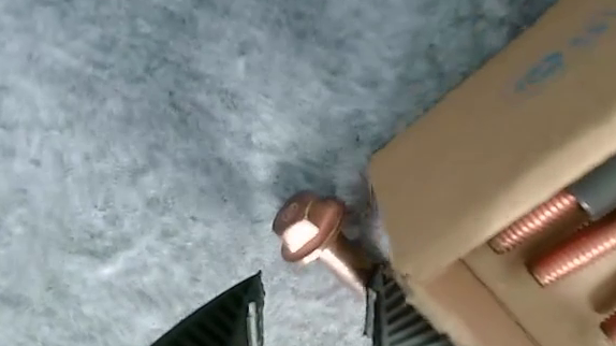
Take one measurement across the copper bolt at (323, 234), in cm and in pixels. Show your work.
Actual size ≈ 2.8 cm
Endpoints: (277, 215), (364, 252)
Apparent size = √((364 − 277)² + (252 − 215)²) = 95 px
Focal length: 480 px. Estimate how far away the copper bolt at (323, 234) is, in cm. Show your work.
Distance = focal length × actual size ÷ apparent size = 480 × 2.8 ÷ 95 = 14.1 cm
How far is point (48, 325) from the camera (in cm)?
15.6
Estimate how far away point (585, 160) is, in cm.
7.7
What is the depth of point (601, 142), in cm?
7.6
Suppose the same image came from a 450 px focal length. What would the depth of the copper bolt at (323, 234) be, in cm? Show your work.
Distance = focal length × actual size ÷ apparent size = 450 × 2.8 ÷ 95 = 13.3 cm
